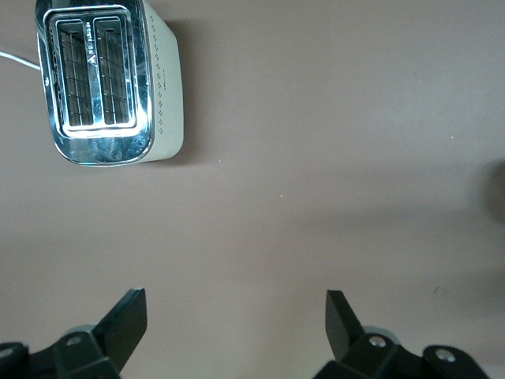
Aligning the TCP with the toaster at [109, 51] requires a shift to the left.
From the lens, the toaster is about 17.5 inches away.
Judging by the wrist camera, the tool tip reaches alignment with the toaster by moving up.
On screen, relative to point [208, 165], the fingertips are lower.
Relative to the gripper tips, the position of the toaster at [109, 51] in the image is higher.
